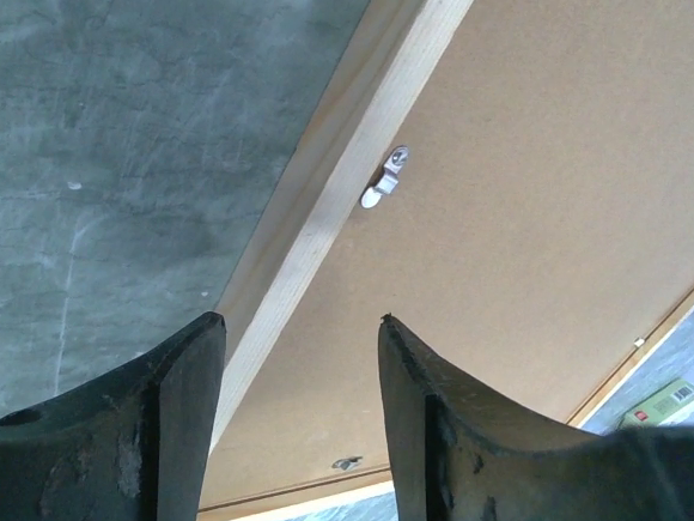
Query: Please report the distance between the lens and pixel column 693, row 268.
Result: Somewhere near 16.2 in.
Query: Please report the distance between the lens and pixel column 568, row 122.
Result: Somewhere near 8.1 in.
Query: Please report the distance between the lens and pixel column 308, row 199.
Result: Somewhere near 6.1 in.
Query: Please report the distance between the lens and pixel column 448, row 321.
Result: Somewhere near 10.1 in.
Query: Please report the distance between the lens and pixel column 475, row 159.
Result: Somewhere near 7.5 in.
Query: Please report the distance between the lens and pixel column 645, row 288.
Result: Somewhere near 15.0 in.
